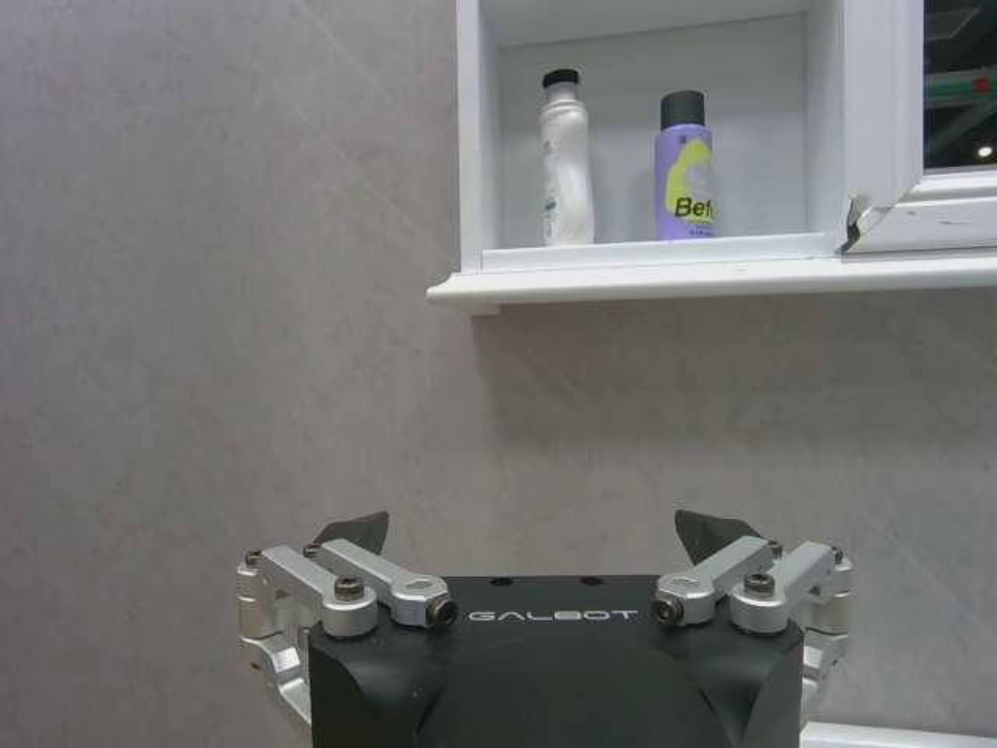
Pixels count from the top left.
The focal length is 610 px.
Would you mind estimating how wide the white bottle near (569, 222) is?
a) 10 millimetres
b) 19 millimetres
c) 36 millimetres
c)

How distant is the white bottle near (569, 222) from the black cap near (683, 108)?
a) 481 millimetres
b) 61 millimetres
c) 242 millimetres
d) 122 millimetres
d)

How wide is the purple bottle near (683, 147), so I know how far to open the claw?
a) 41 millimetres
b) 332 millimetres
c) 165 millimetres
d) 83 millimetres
a)

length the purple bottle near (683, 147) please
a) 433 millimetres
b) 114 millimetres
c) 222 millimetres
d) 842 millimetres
b)

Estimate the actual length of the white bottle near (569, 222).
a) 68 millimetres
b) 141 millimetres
b)

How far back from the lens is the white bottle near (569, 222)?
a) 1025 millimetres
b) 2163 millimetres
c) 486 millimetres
c)

